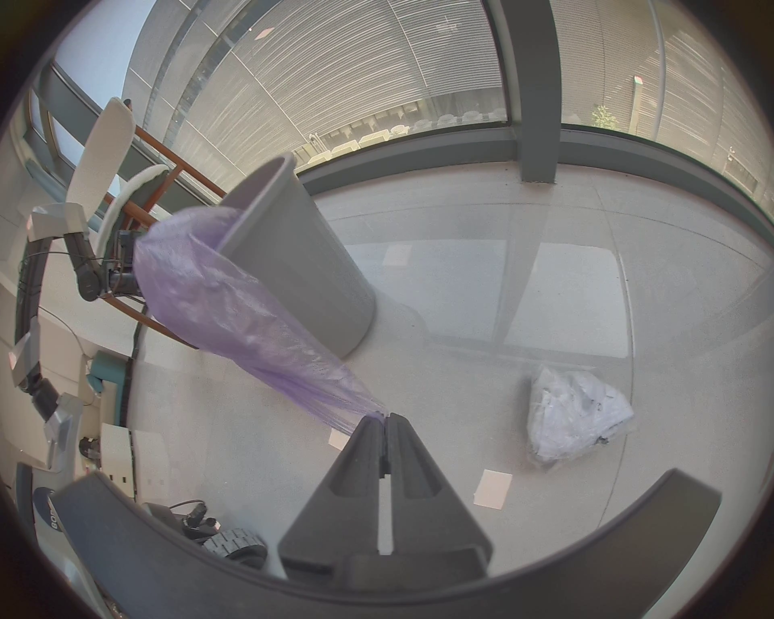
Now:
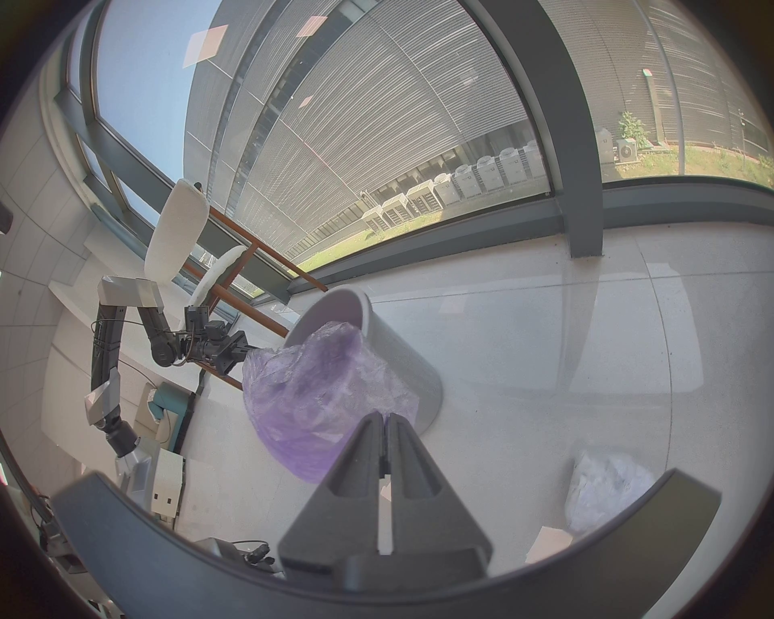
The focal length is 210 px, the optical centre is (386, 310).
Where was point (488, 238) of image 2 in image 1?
[436, 157]
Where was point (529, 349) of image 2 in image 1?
[473, 261]
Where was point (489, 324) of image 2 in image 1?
[430, 236]
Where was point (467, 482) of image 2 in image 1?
[406, 407]
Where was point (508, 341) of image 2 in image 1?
[450, 253]
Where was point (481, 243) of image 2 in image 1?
[428, 163]
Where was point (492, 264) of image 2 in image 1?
[437, 183]
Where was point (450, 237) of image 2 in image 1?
[395, 154]
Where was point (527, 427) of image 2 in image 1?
[471, 341]
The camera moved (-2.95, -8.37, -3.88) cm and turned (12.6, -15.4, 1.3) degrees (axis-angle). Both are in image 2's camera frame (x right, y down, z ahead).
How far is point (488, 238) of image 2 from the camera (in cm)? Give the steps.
Match in image 1: (436, 157)
Lens distortion: too large to triangulate
Estimated depth ≈ 47.1 cm
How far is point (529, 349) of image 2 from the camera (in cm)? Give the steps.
Match in image 1: (473, 261)
Lens distortion: too large to triangulate
Estimated depth ≈ 31.4 cm
